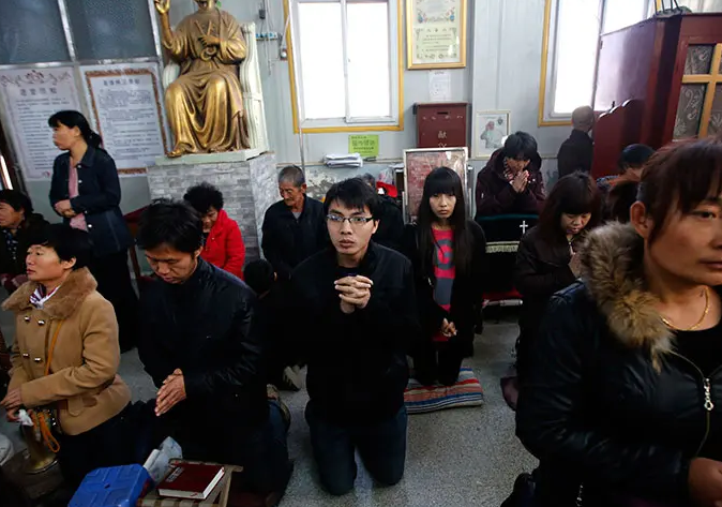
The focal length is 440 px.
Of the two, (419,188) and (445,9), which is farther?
(445,9)

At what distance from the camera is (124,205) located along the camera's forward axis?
5878 millimetres

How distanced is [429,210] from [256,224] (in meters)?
2.04

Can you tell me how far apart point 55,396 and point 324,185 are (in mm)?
4281

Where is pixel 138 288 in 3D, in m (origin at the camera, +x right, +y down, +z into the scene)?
(-2.42, 0.39, 4.69)

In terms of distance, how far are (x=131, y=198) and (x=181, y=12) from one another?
2431 mm

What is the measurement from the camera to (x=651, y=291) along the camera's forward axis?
1098 millimetres

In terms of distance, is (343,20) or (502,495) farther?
(343,20)

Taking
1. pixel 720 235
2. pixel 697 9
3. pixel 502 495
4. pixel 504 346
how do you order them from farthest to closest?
pixel 697 9 → pixel 504 346 → pixel 502 495 → pixel 720 235

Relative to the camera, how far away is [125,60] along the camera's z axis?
17.5 ft

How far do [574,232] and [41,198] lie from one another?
21.1 feet

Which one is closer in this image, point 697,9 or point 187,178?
point 187,178

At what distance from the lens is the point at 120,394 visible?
215 centimetres

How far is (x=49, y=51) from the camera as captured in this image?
5327mm

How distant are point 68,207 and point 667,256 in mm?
3815

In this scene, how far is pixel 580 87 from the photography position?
18.8 feet

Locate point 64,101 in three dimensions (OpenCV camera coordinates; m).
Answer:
(-3.70, -1.90, 5.46)

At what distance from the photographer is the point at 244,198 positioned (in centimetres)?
425

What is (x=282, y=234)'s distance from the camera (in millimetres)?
3484

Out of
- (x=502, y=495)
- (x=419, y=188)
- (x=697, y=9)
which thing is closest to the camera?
(x=502, y=495)

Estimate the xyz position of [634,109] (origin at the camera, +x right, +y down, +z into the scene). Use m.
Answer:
(2.69, -1.41, 4.36)

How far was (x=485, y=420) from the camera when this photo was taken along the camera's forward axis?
8.98 feet

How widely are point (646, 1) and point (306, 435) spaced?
6357 millimetres
